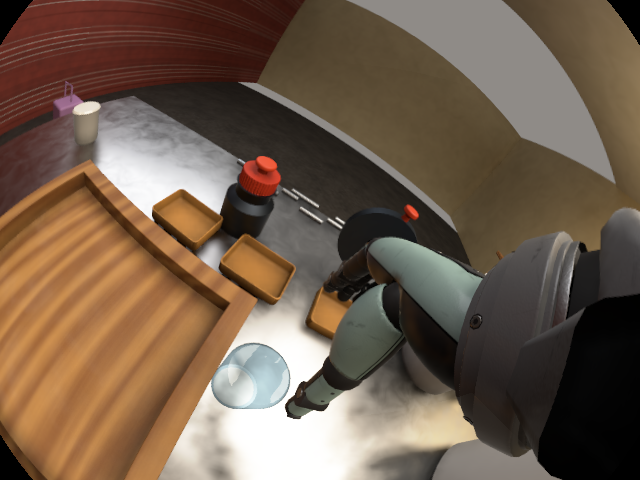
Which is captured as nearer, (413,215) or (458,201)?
(413,215)

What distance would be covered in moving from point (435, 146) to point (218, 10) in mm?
6090

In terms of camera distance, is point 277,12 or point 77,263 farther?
point 277,12

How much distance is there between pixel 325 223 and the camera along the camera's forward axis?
62.6 centimetres

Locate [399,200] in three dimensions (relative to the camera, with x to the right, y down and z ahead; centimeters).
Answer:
(155.1, -77.1, 417.3)

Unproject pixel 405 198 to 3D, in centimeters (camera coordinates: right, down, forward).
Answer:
(182.1, -88.4, 451.9)

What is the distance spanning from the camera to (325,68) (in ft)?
15.98

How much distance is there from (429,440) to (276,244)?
0.56 metres

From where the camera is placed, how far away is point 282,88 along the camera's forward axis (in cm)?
544.5

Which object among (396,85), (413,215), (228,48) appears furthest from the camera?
(396,85)

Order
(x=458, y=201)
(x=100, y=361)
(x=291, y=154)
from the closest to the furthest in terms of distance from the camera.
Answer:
(x=100, y=361) → (x=291, y=154) → (x=458, y=201)

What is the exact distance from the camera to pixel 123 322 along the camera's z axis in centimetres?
19.8

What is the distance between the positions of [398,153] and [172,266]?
644.0 cm

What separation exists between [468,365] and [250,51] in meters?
6.46

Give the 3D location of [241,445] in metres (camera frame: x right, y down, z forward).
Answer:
(-0.102, 0.268, 0.195)

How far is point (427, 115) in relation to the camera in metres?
4.89

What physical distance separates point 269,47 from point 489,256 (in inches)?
299.45

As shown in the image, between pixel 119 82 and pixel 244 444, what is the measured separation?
4.23 metres

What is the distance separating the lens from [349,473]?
21.5 centimetres

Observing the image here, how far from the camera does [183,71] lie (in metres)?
2.87

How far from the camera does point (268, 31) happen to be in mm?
3898

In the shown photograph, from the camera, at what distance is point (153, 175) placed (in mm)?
403

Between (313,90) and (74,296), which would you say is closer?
(74,296)
